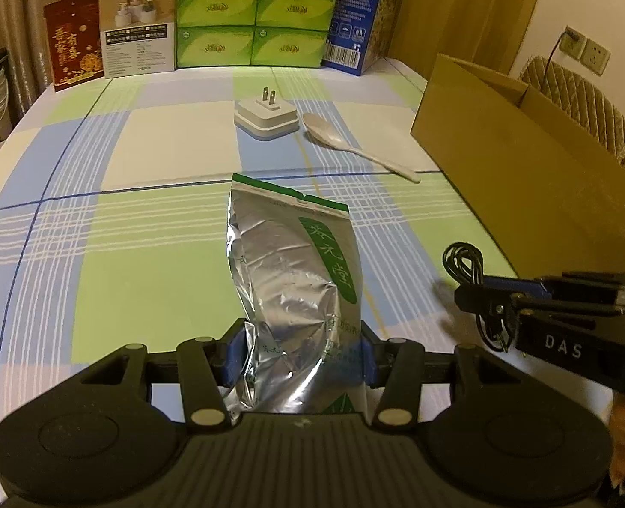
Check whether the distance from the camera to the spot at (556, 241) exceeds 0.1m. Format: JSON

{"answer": true}

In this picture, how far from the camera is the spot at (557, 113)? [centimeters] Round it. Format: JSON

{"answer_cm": 35}

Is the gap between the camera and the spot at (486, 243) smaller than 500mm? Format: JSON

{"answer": true}

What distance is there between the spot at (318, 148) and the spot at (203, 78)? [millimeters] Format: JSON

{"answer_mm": 260}

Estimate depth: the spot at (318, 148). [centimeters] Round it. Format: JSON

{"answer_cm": 36}

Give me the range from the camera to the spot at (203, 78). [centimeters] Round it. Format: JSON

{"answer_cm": 44}

